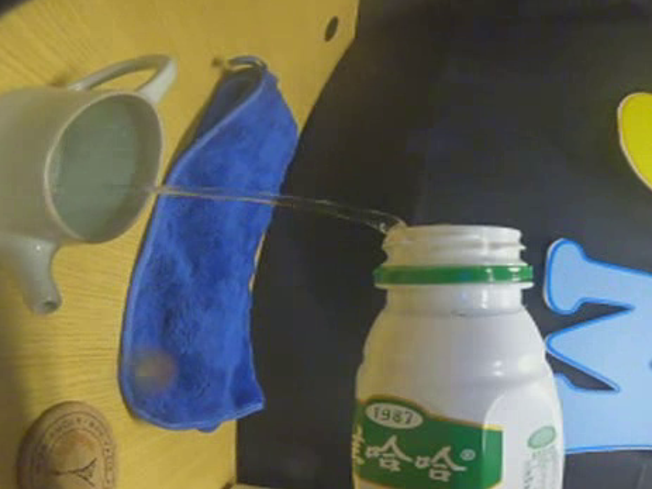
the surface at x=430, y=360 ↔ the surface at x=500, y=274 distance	2.9 cm
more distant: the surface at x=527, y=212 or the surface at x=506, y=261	The surface at x=527, y=212
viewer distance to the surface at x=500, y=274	9.5 cm
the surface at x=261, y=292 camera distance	51.5 cm
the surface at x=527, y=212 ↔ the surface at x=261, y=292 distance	35.5 cm
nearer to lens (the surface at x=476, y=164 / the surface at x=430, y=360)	The surface at x=430, y=360
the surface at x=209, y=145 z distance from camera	30.3 cm
